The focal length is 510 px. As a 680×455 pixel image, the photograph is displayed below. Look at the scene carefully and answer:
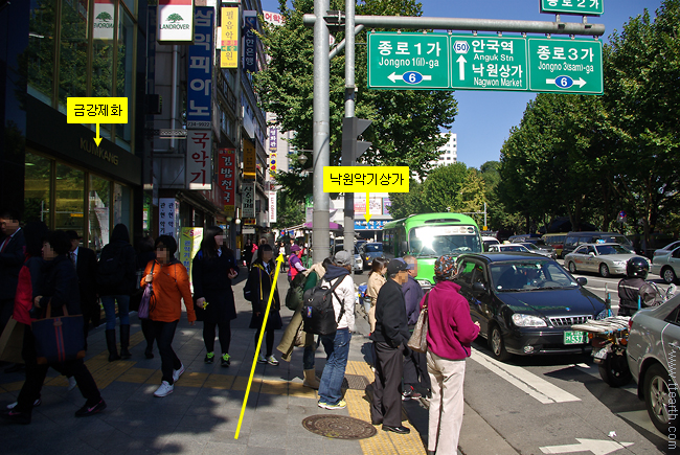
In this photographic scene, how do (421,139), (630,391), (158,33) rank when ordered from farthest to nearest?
(421,139) > (158,33) > (630,391)

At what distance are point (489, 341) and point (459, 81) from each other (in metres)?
4.84

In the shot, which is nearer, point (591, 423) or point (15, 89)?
point (591, 423)

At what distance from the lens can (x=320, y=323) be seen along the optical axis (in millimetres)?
5398

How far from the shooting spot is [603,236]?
3025 centimetres

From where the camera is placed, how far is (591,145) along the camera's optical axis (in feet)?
119

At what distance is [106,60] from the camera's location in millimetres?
11750

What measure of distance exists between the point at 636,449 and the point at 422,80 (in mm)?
7115

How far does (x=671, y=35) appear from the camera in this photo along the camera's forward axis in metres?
28.5

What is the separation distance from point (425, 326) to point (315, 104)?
166 inches

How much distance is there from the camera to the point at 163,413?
5.11 m

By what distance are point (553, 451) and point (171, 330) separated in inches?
158

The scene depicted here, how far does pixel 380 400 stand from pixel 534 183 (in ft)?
153

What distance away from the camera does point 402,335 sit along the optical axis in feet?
16.6

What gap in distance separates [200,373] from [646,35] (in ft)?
105

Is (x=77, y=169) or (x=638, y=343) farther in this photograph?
(x=77, y=169)

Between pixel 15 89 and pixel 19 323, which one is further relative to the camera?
pixel 15 89

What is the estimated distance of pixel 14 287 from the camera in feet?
19.6

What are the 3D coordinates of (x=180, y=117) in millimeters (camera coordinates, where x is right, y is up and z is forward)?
(-5384, 3707, 17359)

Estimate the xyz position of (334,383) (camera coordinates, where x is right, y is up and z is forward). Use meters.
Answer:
(-0.06, -1.70, 5.60)

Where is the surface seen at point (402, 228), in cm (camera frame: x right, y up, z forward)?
(223, -4, 1845)

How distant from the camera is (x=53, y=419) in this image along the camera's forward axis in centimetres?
480

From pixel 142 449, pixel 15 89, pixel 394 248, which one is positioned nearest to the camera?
pixel 142 449
